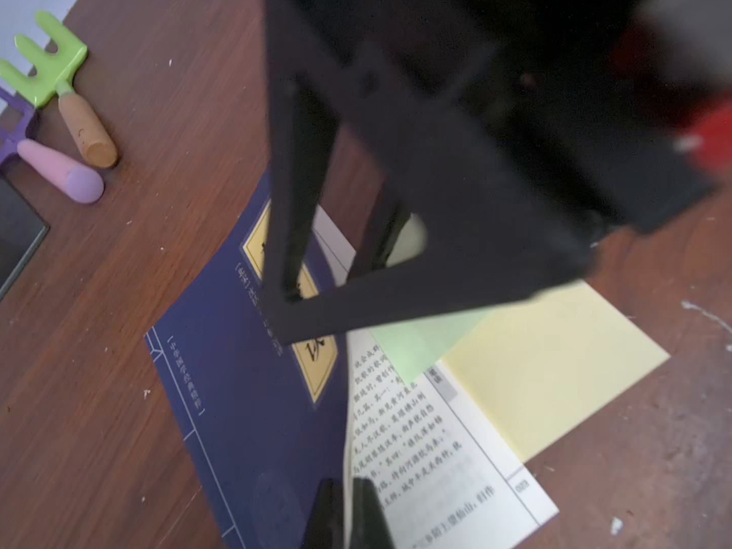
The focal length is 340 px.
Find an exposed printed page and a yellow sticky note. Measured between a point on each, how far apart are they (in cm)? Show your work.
Exposed printed page: at (466, 501), depth ≈ 14.1 cm
Yellow sticky note: at (554, 353), depth ≈ 14.5 cm
Offset across the image ≈ 6.9 cm
Depth offset = 14.5 − 14.1 = 0.4 cm
Distance = √(offset across the image² + depth offset²) = √(6.9² + 0.4²) = 6.9 cm
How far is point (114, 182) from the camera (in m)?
0.266
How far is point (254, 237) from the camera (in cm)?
20.9
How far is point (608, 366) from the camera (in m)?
0.139
